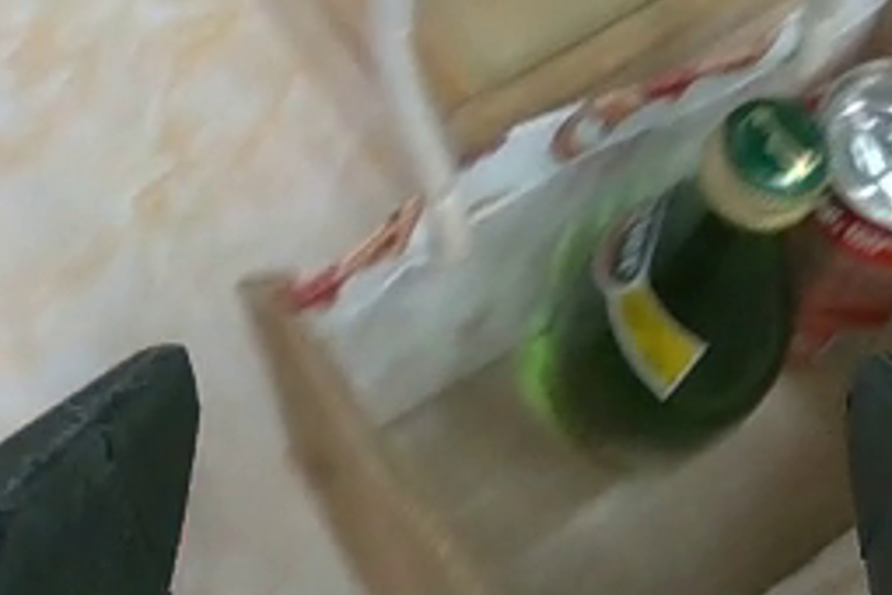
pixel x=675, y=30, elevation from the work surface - 5.0 cm
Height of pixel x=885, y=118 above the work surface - 11.6 cm
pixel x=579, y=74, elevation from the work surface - 5.1 cm
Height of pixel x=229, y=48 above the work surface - 0.0 cm
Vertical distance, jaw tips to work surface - 30.6 cm
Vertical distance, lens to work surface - 44.9 cm
